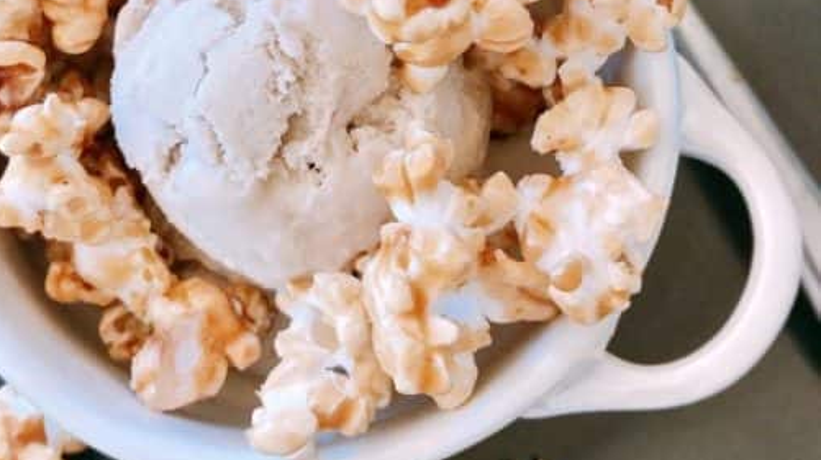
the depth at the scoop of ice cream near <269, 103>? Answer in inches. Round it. 11 in
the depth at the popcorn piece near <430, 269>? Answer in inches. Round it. 11 in
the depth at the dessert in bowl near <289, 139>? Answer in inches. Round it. 11 in
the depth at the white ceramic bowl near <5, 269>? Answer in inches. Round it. 12 in
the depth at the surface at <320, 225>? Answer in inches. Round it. 11 in
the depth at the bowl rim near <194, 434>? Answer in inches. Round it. 12 in
